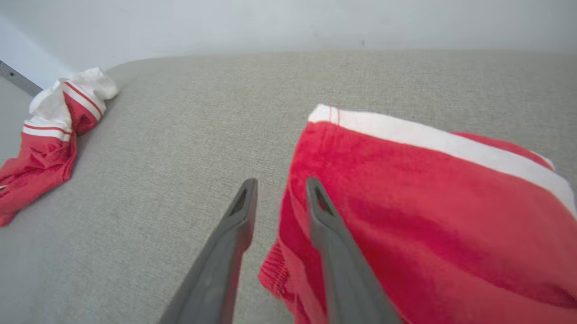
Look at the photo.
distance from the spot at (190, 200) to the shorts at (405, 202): 18.0 cm
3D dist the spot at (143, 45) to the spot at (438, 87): 71.6 cm
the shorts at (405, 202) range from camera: 15.2 cm
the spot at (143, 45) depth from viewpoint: 58.3 cm
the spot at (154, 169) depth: 23.3 cm
